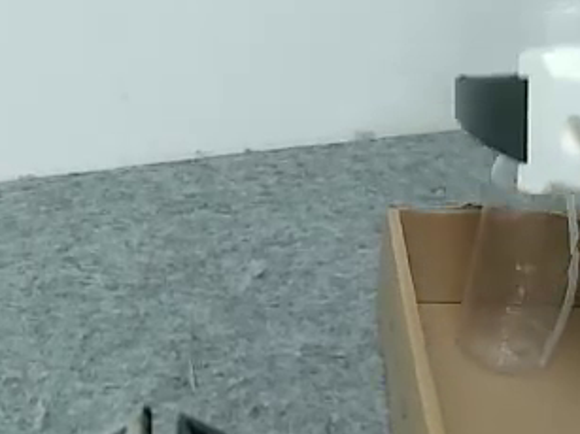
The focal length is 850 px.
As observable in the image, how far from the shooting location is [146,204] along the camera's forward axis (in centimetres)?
45.4

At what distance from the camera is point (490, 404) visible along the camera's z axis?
0.340 metres

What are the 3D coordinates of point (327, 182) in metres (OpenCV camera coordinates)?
(0.021, -0.019, 0.481)

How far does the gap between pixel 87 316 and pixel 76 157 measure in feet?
0.435

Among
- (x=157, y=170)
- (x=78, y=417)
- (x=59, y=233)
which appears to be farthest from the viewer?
(x=157, y=170)

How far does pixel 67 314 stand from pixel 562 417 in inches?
8.42

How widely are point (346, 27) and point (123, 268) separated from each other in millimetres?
187

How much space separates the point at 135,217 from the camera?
444 mm

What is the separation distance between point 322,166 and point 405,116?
0.222ft

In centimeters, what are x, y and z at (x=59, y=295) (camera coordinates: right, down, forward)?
(-10.6, 3.6, 38.8)

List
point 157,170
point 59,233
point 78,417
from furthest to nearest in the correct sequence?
1. point 157,170
2. point 59,233
3. point 78,417

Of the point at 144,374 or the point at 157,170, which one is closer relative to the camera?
the point at 144,374

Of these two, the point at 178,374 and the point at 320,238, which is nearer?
the point at 178,374

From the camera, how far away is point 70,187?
46.6cm

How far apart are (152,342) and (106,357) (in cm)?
2.1

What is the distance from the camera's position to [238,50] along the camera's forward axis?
473 millimetres

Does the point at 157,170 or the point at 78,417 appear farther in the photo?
the point at 157,170

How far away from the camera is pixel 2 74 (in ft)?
1.456

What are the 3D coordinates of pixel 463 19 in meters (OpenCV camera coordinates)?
(0.098, -0.111, 0.502)

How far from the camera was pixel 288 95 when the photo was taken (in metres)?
0.496

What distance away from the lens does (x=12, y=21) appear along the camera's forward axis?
431 millimetres

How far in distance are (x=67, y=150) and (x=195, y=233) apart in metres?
0.098

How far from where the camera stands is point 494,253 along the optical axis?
34.3 cm
